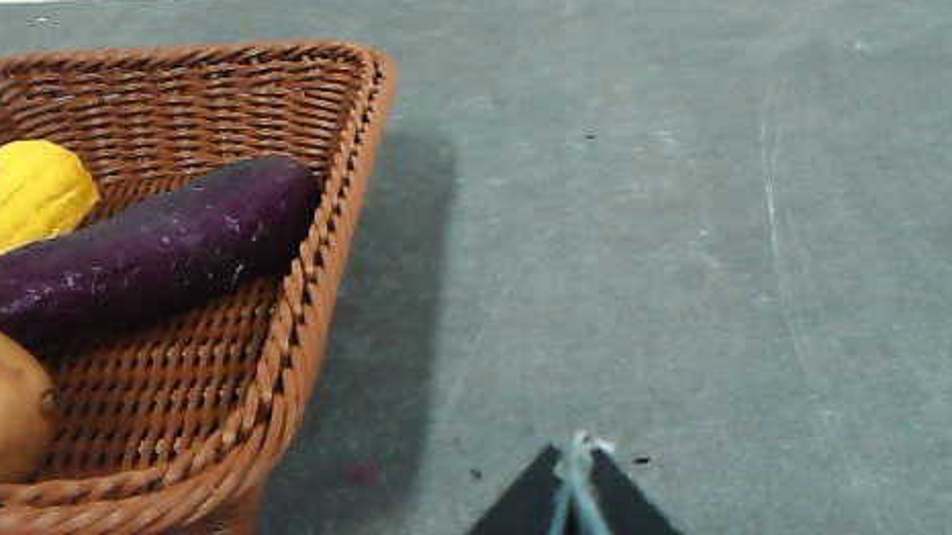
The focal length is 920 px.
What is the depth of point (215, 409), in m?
0.306
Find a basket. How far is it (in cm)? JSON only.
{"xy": [178, 411], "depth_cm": 30.4}
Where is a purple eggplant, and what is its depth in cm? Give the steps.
Position in the image: (182, 248)
Edges: (108, 218), (149, 320)
Apparent size = sqrt((149 - 108)^2 + (320 - 218)^2) = 110 px
Real size: about 3.8 cm
Distance from the camera = focal length * real size / apparent size = 920 * 3.8 / 110 = 31.8 cm
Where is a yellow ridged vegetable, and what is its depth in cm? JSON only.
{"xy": [27, 192], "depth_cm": 34.3}
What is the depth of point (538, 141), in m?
0.493
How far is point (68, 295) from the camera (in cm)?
29.3
